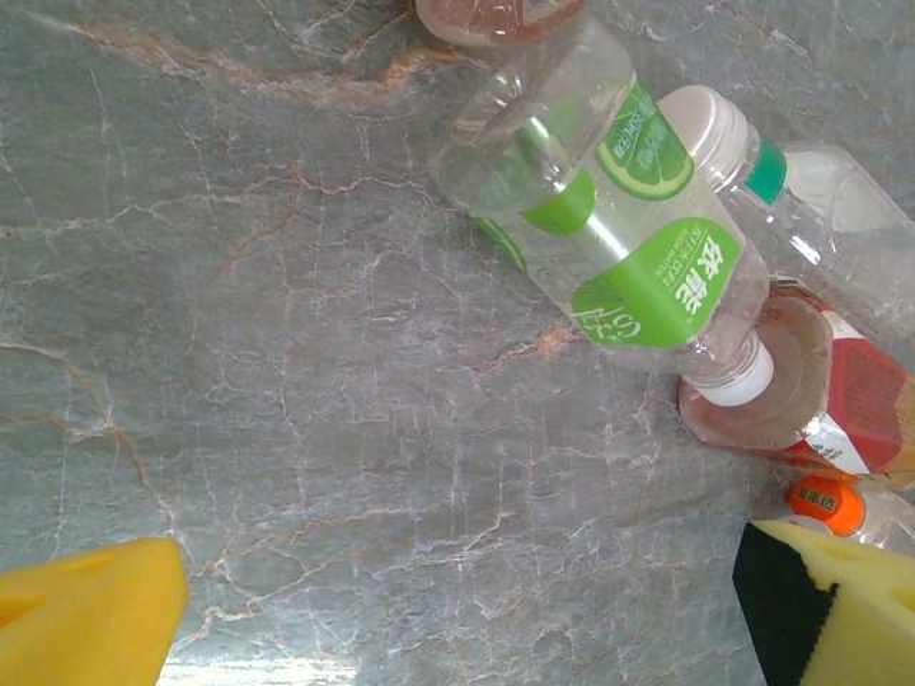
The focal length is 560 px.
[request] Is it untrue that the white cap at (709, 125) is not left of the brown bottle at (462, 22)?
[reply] No
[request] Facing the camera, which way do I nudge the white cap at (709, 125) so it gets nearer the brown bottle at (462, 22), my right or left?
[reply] Right
